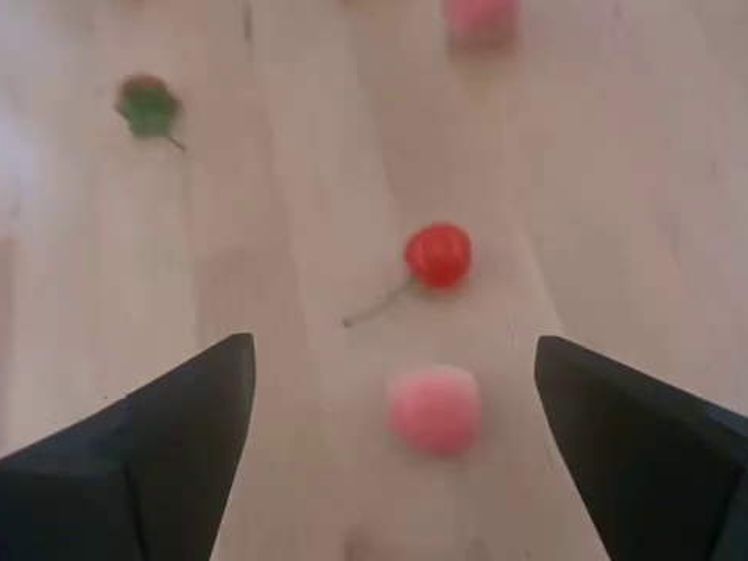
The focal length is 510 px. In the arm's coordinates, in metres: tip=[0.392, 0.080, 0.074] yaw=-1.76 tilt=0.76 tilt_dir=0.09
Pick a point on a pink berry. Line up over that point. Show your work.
Pink berry: pixel (435, 404)
Spot straight below the gripper: (438, 403)
Offset right in the image ≈ -0.001 m
Offset up in the image ≈ 0.000 m
Image right, in the arm's axes = (cos(yaw), sin(yaw)) = (cos(-1.76), sin(-1.76)) = (-0.188, -0.982)
Image up, in the arm's axes = (-sin(yaw), cos(yaw)) = (0.982, -0.188)
Move = offset right × image right + offset up × image up = -0.001 × (-0.188, -0.982) + 0.000 × (0.982, -0.188) = (0.000, 0.001) m
New position = tip + move = (0.392, 0.080) + (0.000, 0.001) = (0.392, 0.081) m
Distance to move = √(0.000² + 0.001²) = 0.001 m
Lined up to begin with (within 0.02 m)? 0.001 < 0.02, so yes
